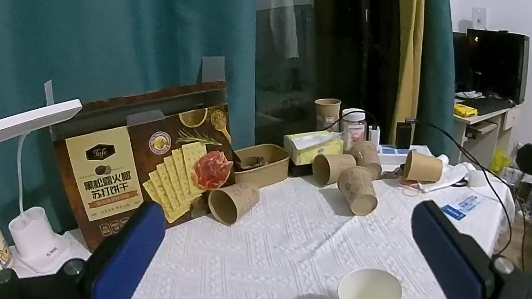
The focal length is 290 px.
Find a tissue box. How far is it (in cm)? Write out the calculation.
Location: (305, 146)
Endpoints: (287, 151), (342, 143)
Span in pixels = √((342 - 287)² + (151 - 143)²) = 56 px
Real span ≈ 13.7 cm
Depth = focal length · real span / span in pixels = 290 · 13.7 / 56 = 70.9 cm
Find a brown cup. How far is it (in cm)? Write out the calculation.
Location: (355, 183)
Endpoints: (344, 195), (373, 187)
Span in pixels = √((373 - 344)² + (195 - 187)²) = 30 px
Real span ≈ 5.8 cm
Depth = focal length · real span / span in pixels = 290 · 5.8 / 30 = 56.1 cm
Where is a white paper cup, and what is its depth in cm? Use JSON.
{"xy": [368, 293], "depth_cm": 27.5}
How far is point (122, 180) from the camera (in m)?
0.432
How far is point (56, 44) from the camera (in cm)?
39.6
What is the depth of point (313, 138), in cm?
70.7
